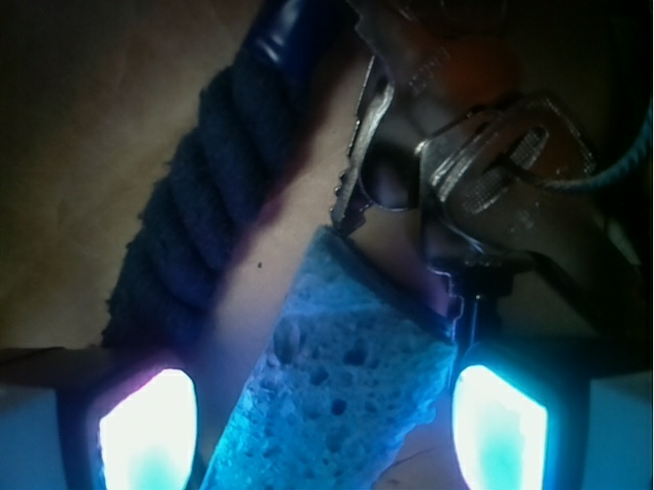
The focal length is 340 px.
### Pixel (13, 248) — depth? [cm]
Roughly 6.3 centimetres.

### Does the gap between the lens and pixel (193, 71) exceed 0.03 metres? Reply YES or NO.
YES.

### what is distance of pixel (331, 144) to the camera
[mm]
Roughly 67 millimetres.

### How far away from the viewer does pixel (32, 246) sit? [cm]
Roughly 6.4 centimetres.

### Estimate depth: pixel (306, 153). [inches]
Roughly 2.7 inches.

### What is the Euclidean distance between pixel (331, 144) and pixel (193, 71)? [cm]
Roughly 2.9 centimetres.

